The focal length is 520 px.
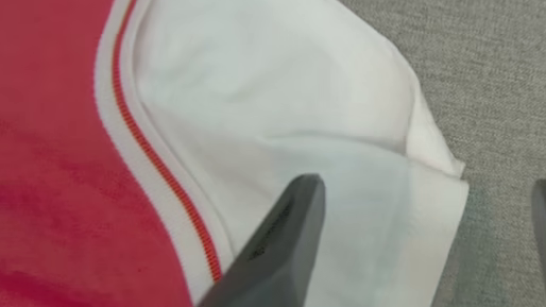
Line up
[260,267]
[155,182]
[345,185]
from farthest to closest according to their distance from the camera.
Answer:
[155,182] → [345,185] → [260,267]

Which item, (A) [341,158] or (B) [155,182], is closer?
(A) [341,158]

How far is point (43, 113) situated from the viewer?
6.95 inches

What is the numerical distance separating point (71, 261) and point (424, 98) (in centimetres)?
11.7

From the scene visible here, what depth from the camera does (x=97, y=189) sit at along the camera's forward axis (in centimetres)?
17.4

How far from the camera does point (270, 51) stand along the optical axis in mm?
155

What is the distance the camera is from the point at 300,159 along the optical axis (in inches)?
5.81

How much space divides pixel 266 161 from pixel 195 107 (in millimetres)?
26

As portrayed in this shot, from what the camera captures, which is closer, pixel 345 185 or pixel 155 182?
pixel 345 185

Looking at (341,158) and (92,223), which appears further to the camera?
(92,223)

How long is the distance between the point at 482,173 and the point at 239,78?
80mm

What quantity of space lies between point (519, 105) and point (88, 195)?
0.449ft

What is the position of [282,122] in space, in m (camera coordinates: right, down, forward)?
(0.003, -0.009, 0.151)

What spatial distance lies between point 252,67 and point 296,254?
79 millimetres

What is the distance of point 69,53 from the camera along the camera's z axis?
0.174 m

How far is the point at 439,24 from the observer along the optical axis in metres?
0.161

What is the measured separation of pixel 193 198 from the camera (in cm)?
16.4

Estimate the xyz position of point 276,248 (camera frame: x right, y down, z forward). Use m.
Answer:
(0.001, 0.016, 0.089)

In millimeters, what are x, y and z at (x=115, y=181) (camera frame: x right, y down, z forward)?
(-46, 8, 173)

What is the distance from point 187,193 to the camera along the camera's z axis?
16.5cm

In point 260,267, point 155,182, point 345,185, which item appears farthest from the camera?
point 155,182

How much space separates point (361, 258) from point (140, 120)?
76 millimetres

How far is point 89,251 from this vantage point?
0.571 feet
